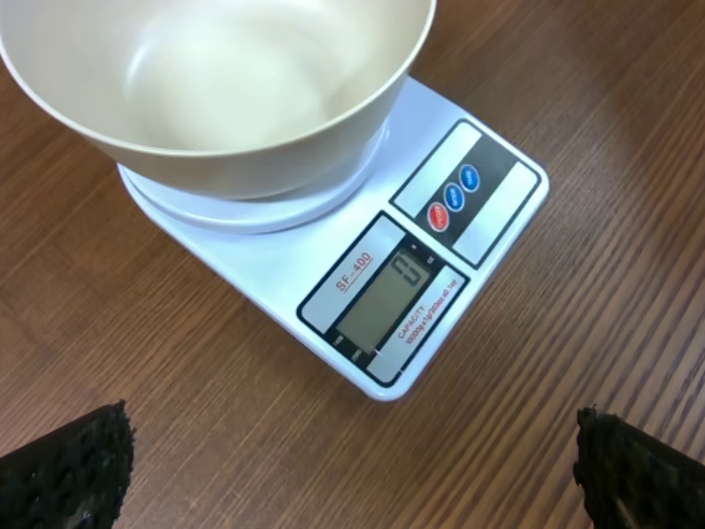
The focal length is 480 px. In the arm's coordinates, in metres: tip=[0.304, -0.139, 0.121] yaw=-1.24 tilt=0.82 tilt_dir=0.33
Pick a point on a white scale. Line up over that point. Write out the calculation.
White scale: pixel (364, 254)
Where the gripper would land: (361, 443)
Gap right in the image ≈ 0.001 m
Gap up in the image ≈ 0.085 m
Image right, in the arm's axes = (cos(yaw), sin(yaw)) = (cos(-1.24), sin(-1.24)) = (0.325, -0.946)
Image up, in the arm's axes = (-sin(yaw), cos(yaw)) = (0.946, 0.325)
Move = gap right * image right + gap up * image up = 0.001 * (0.325, -0.946) + 0.085 * (0.946, 0.325) = (0.081, 0.027) m
Goal = tip + move = (0.304, -0.139) + (0.081, 0.027) = (0.385, -0.112) m
Length of the move = sqrt(0.081^2 + 0.027^2) = 0.085 m
Lined up already (within 0.02 m)? 0.085 >= 0.02, so no
